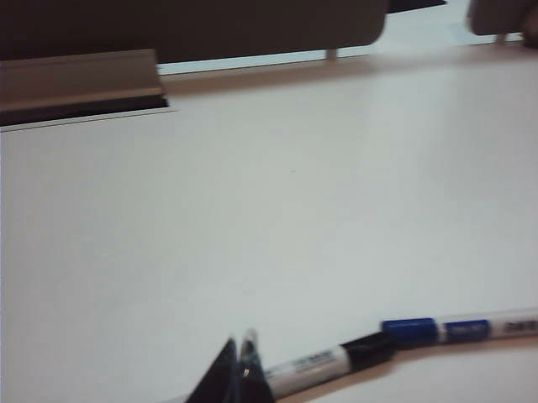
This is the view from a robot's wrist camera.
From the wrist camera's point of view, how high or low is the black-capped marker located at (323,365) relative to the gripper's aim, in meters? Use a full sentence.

The TCP, moving up or down in the tool frame to center on the black-capped marker located at (323,365), needs to go 0.101 meters down.

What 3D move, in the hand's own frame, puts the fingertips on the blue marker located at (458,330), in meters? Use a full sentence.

The TCP reaches the blue marker located at (458,330) after a tool-frame translation of 0.117 meters to the right, 0.098 meters down and 0.099 meters forward.

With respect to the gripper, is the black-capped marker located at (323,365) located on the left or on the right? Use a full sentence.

With respect to the fingers, the black-capped marker located at (323,365) is located on the right.

